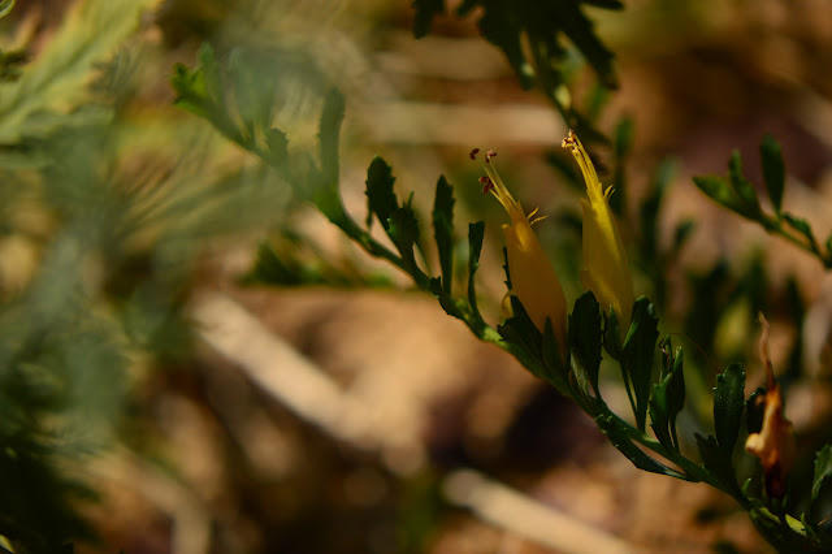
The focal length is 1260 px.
What's the distance to the flower tube at (528, 260) from the camera position? ~152 millimetres
Report the depth value at the green leaf at (640, 355). ~147 millimetres
What depth does the camera see pixel (81, 419) at? ~175 millimetres
what depth is the yellow tubular flower at (603, 242) at ~154 millimetres
Let me know how far beyond pixel (81, 50) pixel (265, 263) sits along the viewing direction. ~28 millimetres
What is the depth value of pixel (319, 190)? ~150 millimetres
Could you work out the distance between the green leaf at (640, 355) and the yellow tubular flower at (603, 242)? ~16 millimetres
